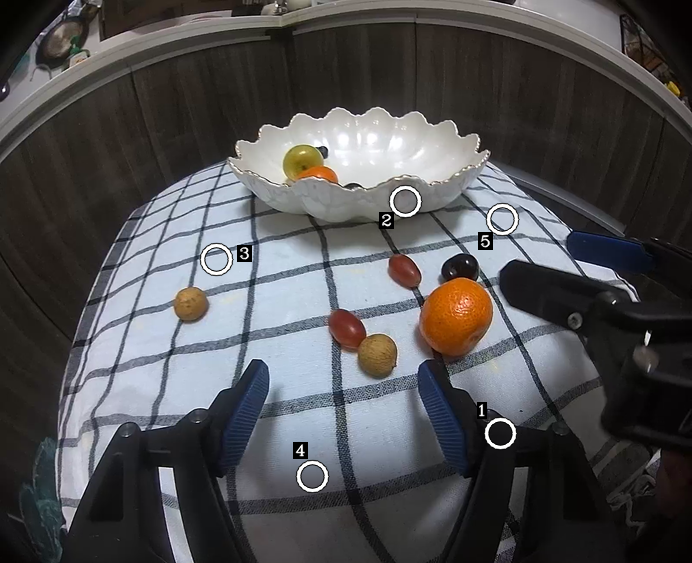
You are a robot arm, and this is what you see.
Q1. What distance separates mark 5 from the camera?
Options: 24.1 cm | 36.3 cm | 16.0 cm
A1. 24.1 cm

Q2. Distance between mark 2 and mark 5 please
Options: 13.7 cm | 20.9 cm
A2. 13.7 cm

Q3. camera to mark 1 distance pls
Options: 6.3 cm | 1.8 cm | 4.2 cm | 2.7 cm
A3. 6.3 cm

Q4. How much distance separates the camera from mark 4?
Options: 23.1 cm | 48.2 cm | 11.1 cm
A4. 11.1 cm

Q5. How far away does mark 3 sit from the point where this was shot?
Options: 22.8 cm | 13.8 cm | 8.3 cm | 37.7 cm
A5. 22.8 cm

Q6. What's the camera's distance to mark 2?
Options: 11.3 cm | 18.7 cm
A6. 18.7 cm

